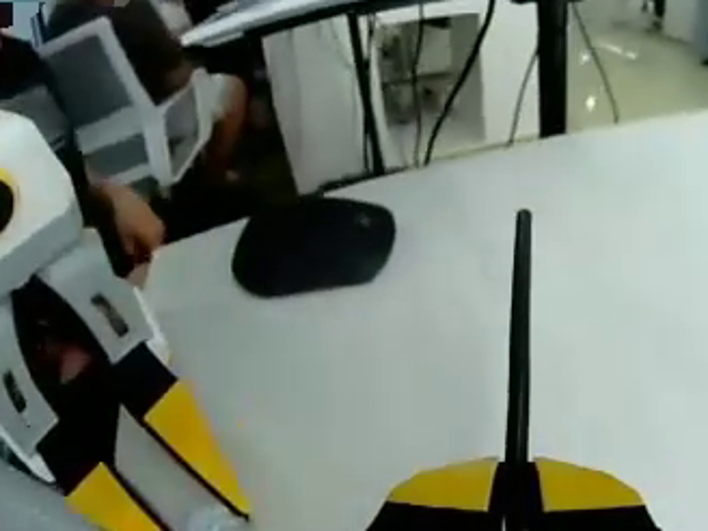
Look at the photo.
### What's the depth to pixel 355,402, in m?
It's about 0.198 meters away.

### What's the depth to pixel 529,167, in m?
It's about 0.314 meters away.

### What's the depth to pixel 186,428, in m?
It's about 0.146 meters away.

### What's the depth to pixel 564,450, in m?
It's about 0.153 meters away.

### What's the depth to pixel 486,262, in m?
It's about 0.246 meters away.

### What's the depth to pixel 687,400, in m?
It's about 0.148 meters away.

